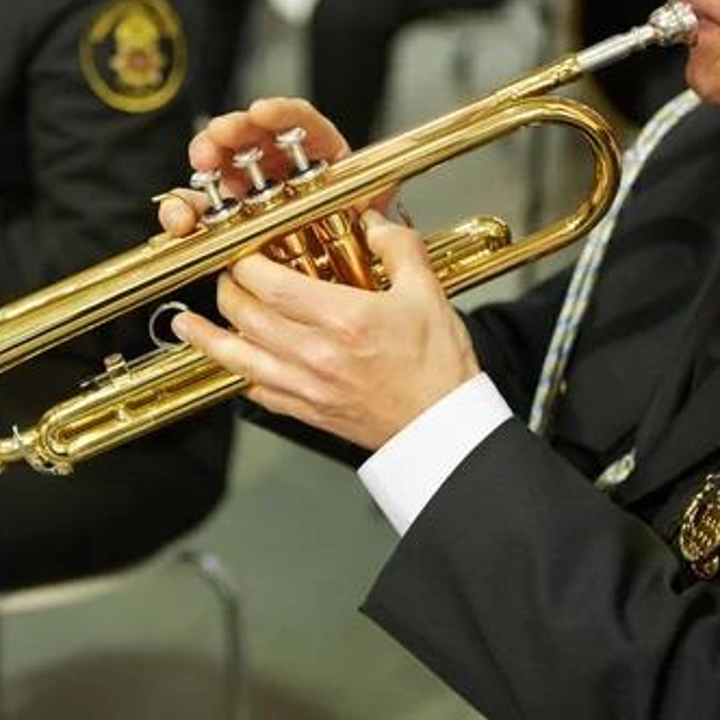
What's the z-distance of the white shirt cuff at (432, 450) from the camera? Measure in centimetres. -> roughly 111.9cm
